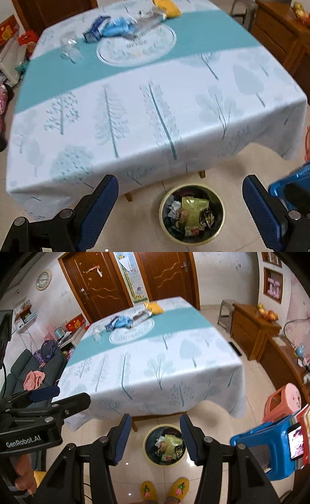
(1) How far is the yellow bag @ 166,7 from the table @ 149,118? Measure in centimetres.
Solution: 36.0
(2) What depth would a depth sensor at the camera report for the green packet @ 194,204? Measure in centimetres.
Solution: 70.1
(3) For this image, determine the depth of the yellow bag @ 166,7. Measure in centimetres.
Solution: 43.8
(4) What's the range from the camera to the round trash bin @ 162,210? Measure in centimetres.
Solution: 59.4
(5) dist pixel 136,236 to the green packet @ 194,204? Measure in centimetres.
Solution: 32.9
